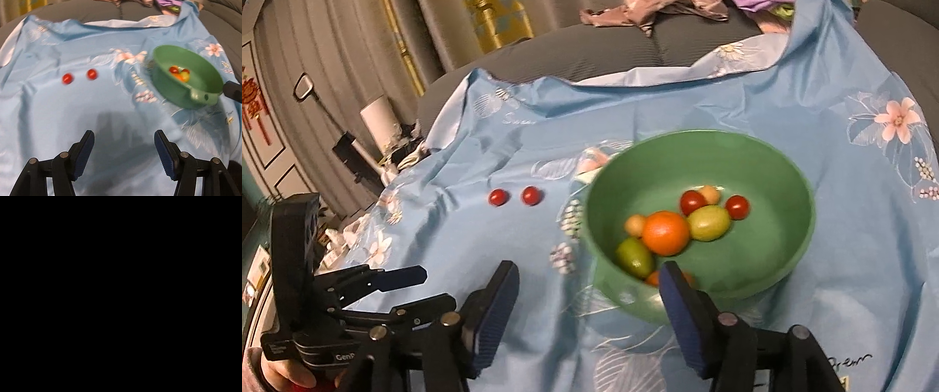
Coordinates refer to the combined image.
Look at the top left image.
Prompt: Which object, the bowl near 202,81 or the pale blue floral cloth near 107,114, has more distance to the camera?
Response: bowl

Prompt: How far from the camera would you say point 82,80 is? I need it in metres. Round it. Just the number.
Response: 0.28

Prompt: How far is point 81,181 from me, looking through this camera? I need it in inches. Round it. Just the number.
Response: 5

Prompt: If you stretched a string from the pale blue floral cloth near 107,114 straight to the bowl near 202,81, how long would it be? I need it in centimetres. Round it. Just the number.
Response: 30

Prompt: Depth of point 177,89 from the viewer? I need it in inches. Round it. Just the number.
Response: 8

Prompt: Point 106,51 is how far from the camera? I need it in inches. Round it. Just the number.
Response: 15

